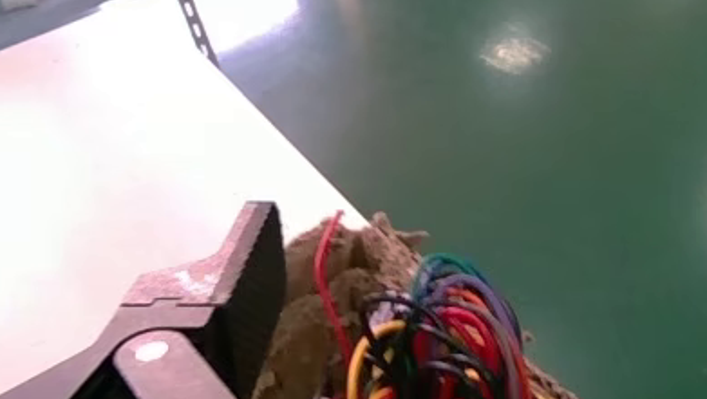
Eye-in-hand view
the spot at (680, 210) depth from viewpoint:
1.45 m
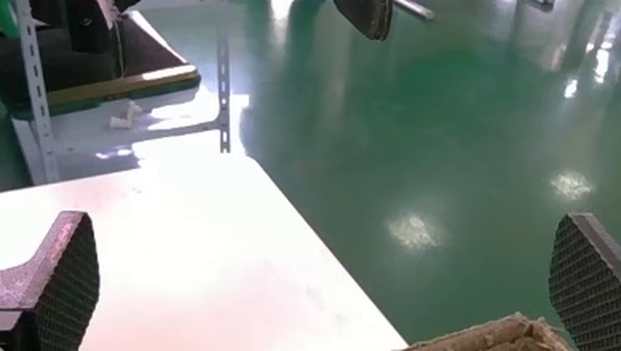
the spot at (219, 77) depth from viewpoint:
1.83 m
